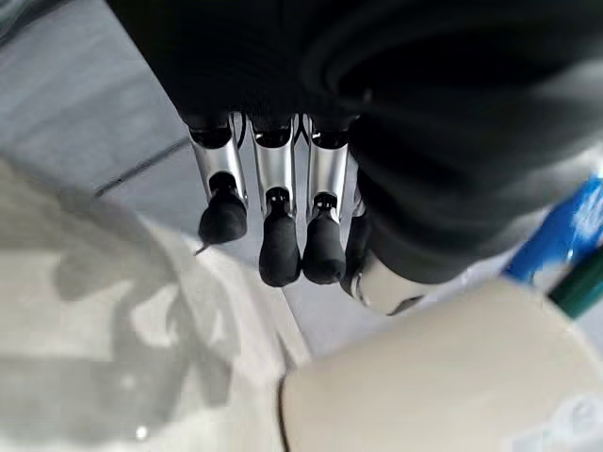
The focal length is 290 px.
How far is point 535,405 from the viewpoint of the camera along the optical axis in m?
0.140

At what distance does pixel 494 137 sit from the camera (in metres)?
0.048

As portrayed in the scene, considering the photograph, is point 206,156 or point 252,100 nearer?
point 252,100

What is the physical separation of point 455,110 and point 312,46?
0.093ft

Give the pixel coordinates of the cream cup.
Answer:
(444, 377)

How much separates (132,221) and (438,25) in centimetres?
13.2

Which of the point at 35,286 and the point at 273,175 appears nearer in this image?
the point at 35,286

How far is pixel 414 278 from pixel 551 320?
11.6 cm

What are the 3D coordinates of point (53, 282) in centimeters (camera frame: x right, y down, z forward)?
(-6.6, 1.0, 7.7)

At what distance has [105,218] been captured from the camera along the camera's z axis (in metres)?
0.112

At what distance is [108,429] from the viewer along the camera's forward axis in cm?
6.8

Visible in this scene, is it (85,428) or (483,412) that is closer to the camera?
(85,428)

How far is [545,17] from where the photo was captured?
0.118 ft

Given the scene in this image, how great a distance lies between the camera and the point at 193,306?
0.419 feet

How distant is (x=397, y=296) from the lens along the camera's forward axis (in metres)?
0.107

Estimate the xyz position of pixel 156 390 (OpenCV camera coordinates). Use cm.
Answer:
(-4.3, 4.3, 8.6)

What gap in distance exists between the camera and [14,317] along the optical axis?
64 millimetres

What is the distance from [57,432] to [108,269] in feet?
0.165
